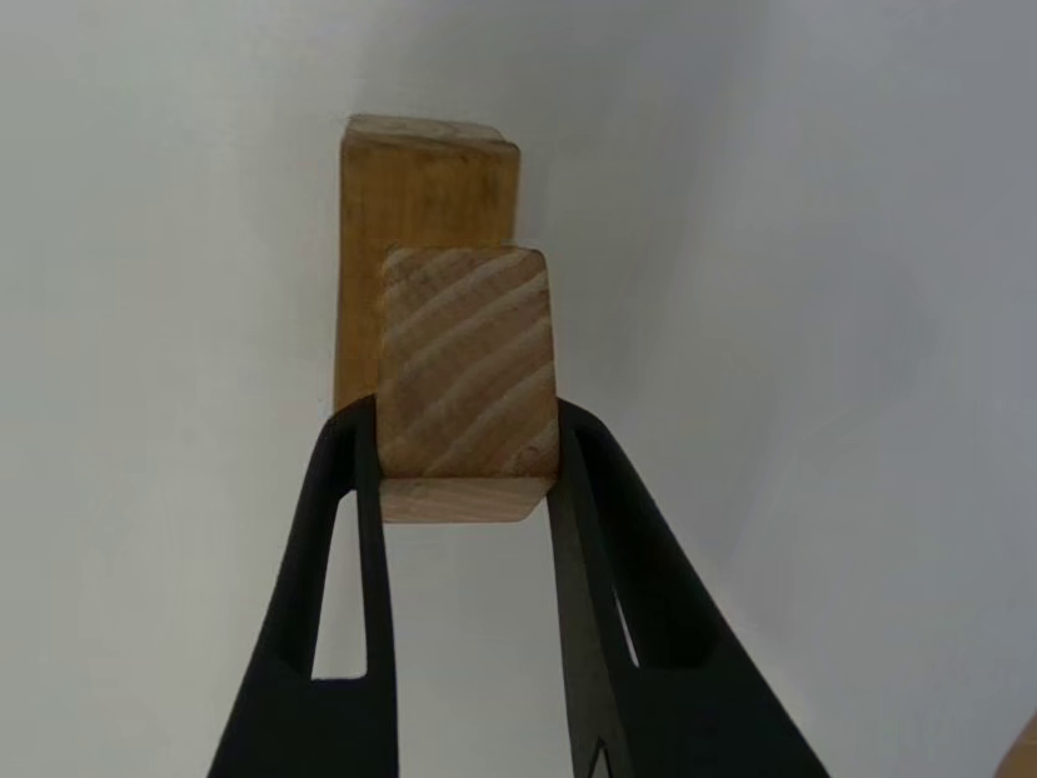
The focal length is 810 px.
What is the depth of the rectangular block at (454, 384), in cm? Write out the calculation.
Actual size: about 2.5 cm
Edges: (376, 385), (554, 383)
Apparent size = sqrt((554 - 376)^2 + (385 - 383)^2) = 178 px
Depth = focal length * actual size / apparent size = 810 * 2.5 / 178 = 11.4 cm
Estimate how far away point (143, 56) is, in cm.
16.5
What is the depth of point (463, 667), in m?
0.240
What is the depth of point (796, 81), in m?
0.162
